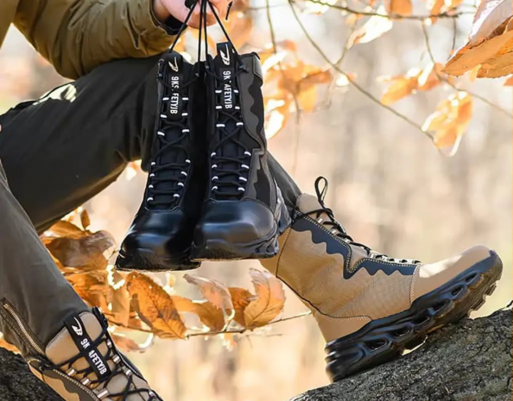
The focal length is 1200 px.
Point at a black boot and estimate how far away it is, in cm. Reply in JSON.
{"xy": [170, 176], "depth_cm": 171.0}
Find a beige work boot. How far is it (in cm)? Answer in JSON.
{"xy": [372, 288], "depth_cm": 176.2}
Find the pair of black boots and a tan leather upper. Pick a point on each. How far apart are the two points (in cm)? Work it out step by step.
Pair of black boots: at (207, 168), depth ≈ 172.3 cm
Tan leather upper: at (361, 286), depth ≈ 177.2 cm
Difference across the image ≈ 28.6 cm
Depth difference = 177.2 - 172.3 = 4.9 cm
Total distance = sqrt(difference across the image^2 + depth difference^2) = sqrt(28.6^2 + 4.9^2) = 29.0 cm
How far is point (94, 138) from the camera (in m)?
1.84
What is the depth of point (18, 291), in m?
1.60
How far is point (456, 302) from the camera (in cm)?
167.8
